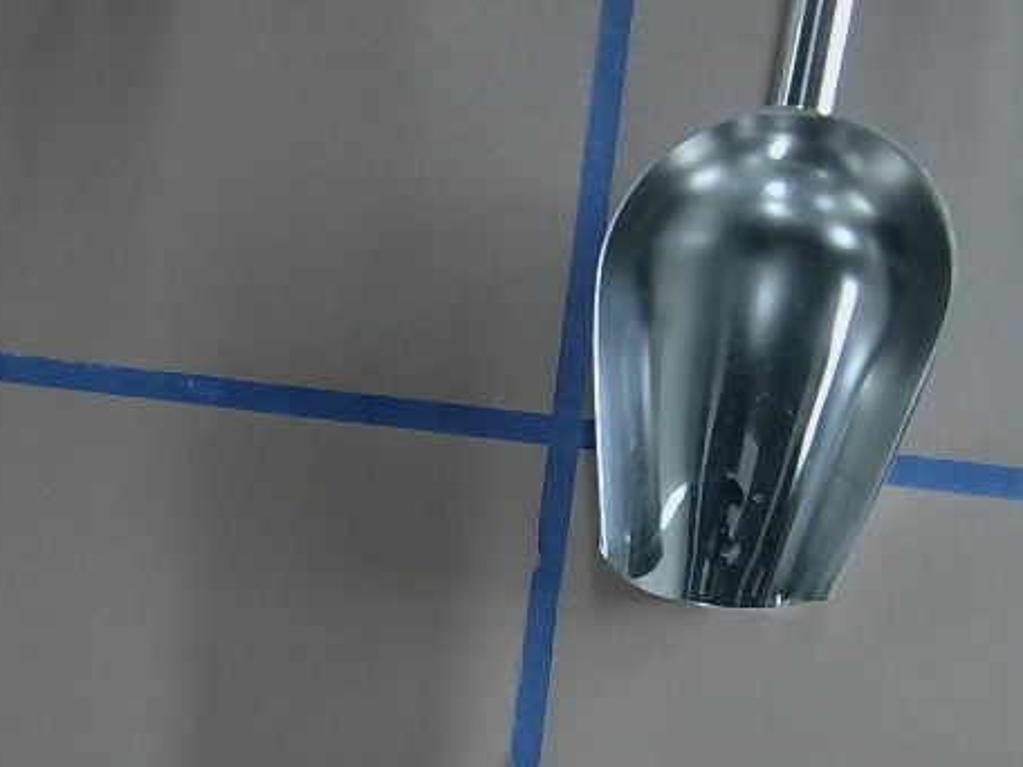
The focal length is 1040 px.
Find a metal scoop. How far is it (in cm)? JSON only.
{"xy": [775, 272], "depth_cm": 29.7}
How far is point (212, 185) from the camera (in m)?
0.352
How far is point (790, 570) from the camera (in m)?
0.309
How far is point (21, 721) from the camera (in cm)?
35.7
